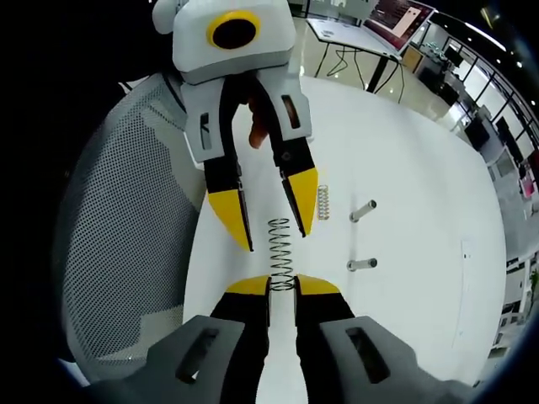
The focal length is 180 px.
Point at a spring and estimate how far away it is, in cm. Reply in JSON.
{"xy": [322, 195], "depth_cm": 26.0}
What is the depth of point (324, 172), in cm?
28.5
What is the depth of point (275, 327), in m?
0.185
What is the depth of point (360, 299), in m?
0.204
